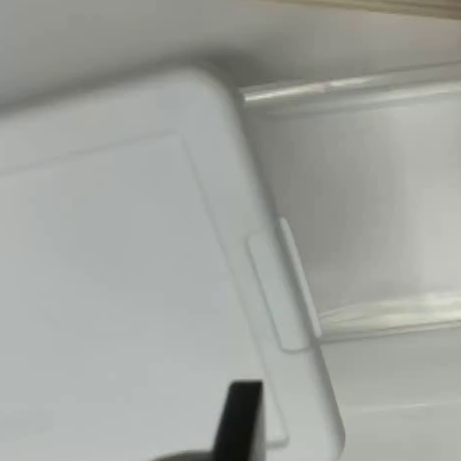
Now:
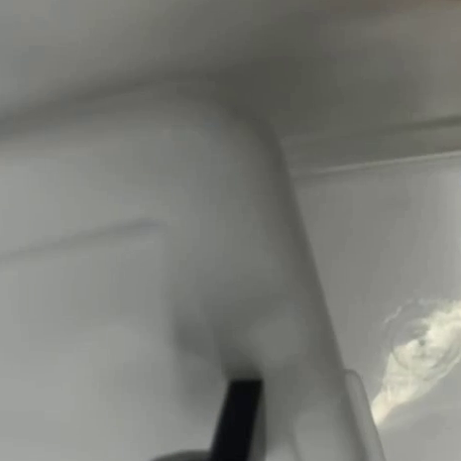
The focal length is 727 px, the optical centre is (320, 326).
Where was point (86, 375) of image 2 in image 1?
[134, 209]
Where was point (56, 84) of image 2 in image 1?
[137, 52]
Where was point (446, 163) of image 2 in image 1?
[387, 103]
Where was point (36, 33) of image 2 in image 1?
[126, 20]
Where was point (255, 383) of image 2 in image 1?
on the gripper
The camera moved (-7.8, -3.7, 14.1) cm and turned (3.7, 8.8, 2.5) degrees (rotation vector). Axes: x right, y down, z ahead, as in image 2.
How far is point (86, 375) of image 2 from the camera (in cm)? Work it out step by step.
Match in image 1: (134, 209)
Lens distortion: small
With the camera's turn undone = (134, 209) rotated by (-3.7, -8.8, -2.5) degrees = (7, 263)
Parallax in y = 263 - 375 = -112 px
Pixels from centre = 263 - 326 = -63 px
Depth = (focal length * move down - pixels from centre * move ahead) / parallax = (727 * (-3.7) - (-63) * 14.1) / (-112) = (-2689.9 - (-888.3)) / (-112) = -1801.6 / (-112) = 16.1 cm
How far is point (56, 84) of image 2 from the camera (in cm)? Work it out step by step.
Match in image 1: (137, 52)
Lens distortion: small
With the camera's turn undone = (137, 52) rotated by (-3.7, -8.8, -2.5) degrees = (7, 102)
Parallax in x = 7 - 56 = -49 px
Pixels from centre = 7 - 320 = -313 px
Depth = (focal length * move right - pixels from centre * move ahead) / parallax = (727 * (-7.8) - (-313) * 14.1) / (-49) = (-5670.6 - (-4413.3)) / (-49) = -1257.3 / (-49) = 25.7 cm
